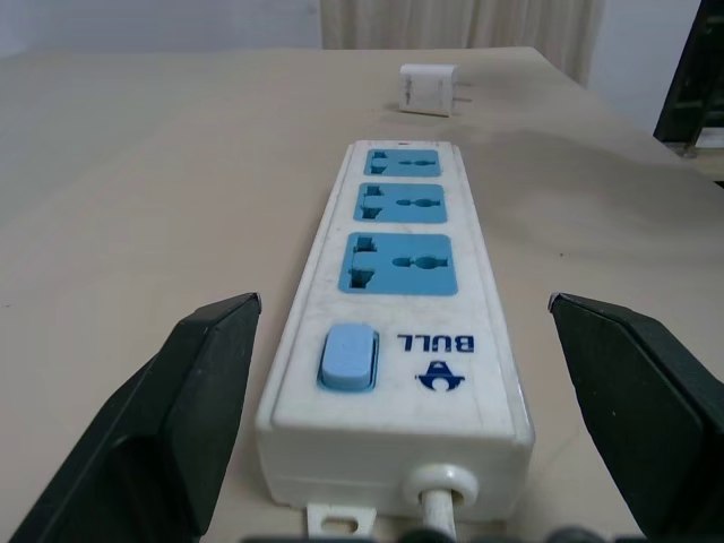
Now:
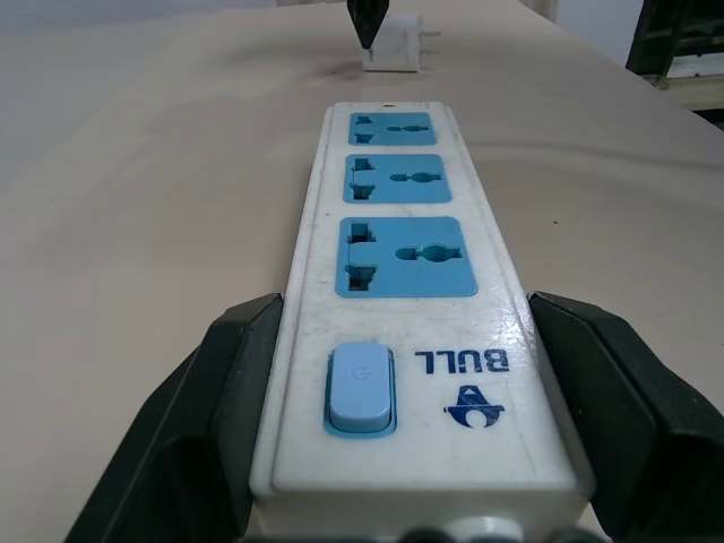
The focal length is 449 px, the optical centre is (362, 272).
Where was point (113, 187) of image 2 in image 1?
[167, 191]
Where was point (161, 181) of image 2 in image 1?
[209, 190]
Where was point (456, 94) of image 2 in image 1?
[482, 138]
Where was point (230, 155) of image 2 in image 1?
[272, 173]
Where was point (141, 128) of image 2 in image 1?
[195, 144]
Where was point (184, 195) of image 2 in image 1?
[229, 202]
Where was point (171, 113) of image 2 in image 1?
[222, 134]
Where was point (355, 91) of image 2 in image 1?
[390, 128]
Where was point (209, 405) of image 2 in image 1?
on the gripper
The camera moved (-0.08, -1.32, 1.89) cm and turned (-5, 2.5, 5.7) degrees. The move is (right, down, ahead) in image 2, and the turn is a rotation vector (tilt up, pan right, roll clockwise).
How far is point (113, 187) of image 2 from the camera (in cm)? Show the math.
In image 1: (167, 191)
Lens distortion: small
Without the rotation = (167, 191) rotated by (5, -2.5, -5.7) degrees = (130, 169)
Disparity in y = 169 − 187 = -18 px
Pixels from centre = 169 − 272 = -103 px
Depth = (focal length × move down − pixels from centre × move ahead) / disparity = (449 × (-1.32) − (-103) × 1.89) / (-18) = (-592.68 − (-194.67)) / (-18) = -398.01 / (-18) = 22.1 cm
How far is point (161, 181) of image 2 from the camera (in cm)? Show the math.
In image 1: (209, 190)
Lens distortion: small
Without the rotation = (209, 190) rotated by (5, -2.5, -5.7) degrees = (174, 164)
Disparity in y = 164 − 181 = -17 px
Pixels from centre = 164 − 272 = -108 px
Depth = (focal length × move down − pixels from centre × move ahead) / disparity = (449 × (-1.32) − (-108) × 1.89) / (-17) = (-592.68 − (-204.12)) / (-17) = -388.56 / (-17) = 22.9 cm
